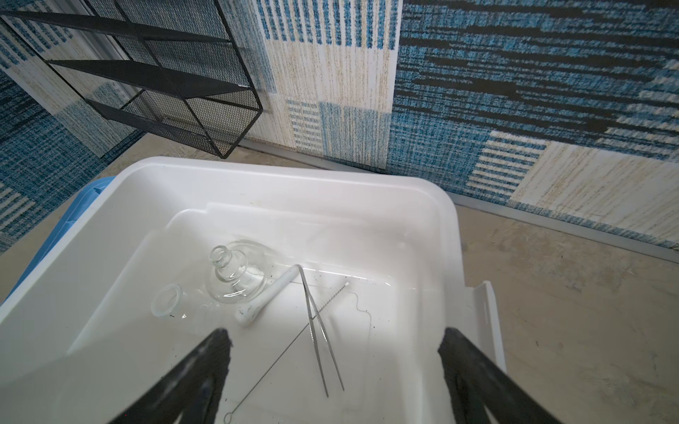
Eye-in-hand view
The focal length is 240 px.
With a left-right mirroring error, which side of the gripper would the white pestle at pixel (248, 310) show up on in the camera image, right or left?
Right
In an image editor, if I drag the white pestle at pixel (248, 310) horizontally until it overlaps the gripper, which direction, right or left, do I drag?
Right
